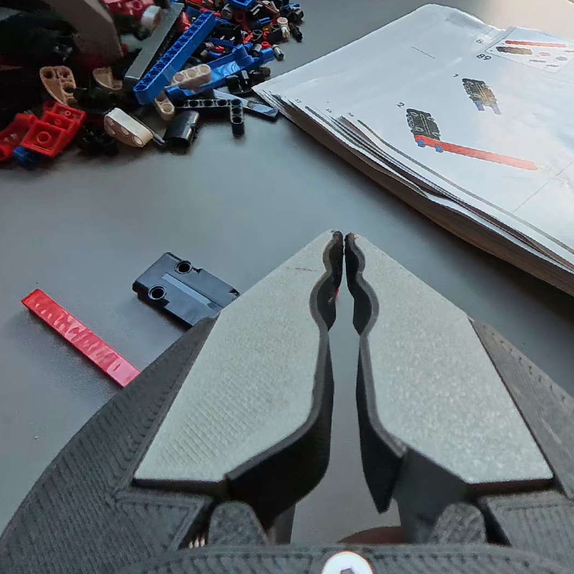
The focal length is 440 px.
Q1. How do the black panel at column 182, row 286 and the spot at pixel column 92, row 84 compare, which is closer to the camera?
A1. the black panel at column 182, row 286

